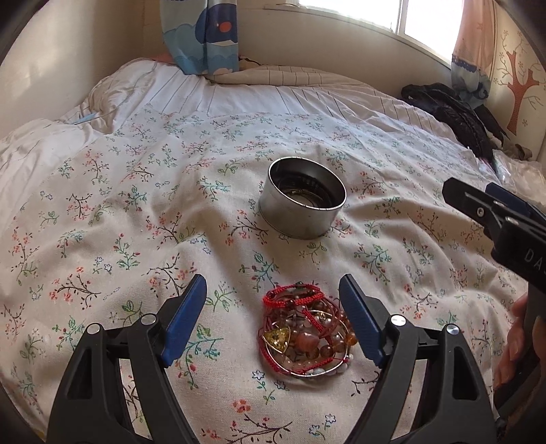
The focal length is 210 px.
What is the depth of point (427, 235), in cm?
23.8
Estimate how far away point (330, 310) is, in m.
0.165
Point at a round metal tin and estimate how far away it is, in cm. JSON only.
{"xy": [302, 212], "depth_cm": 21.3}
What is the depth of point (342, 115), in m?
0.590
